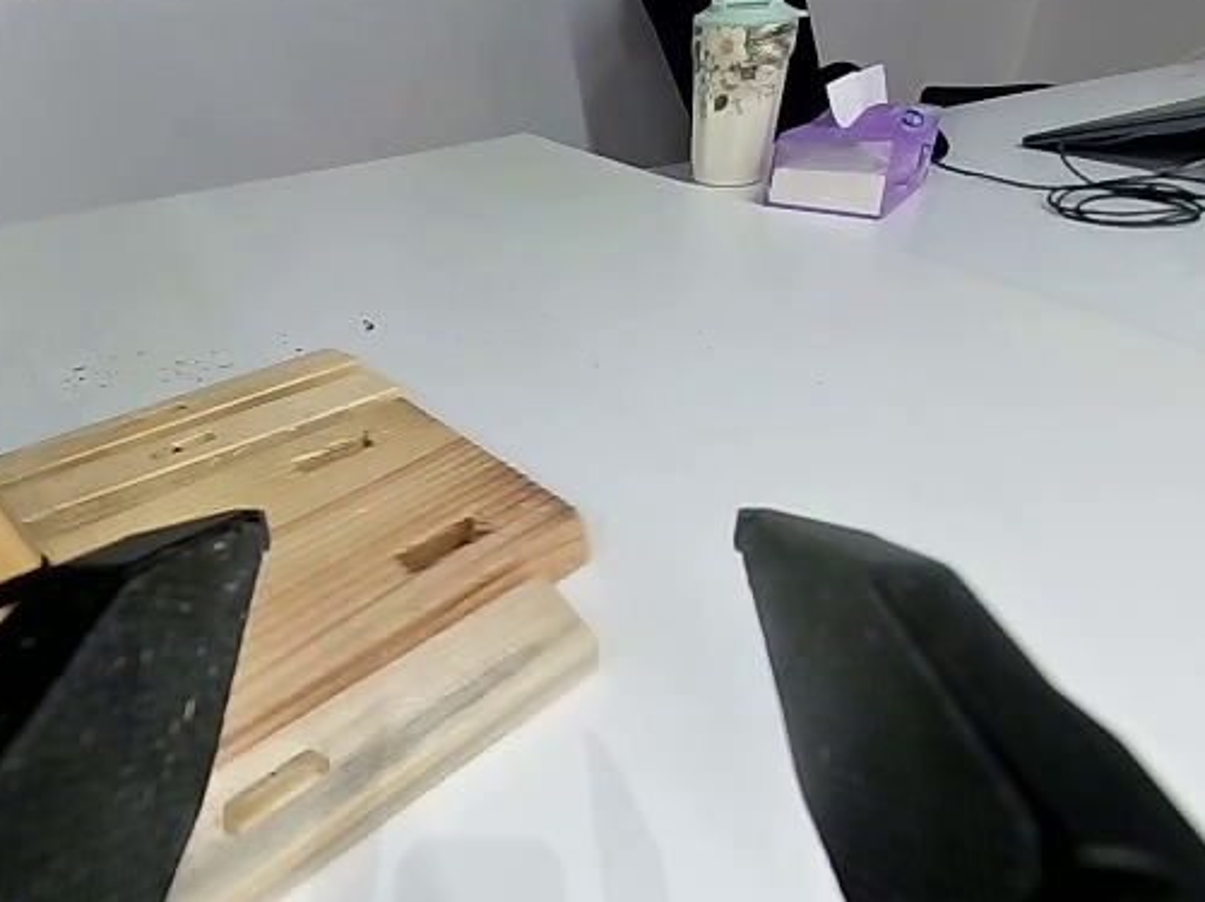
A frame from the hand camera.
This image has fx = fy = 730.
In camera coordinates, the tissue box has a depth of 22.8 in.
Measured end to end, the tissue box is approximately 5.2 in.
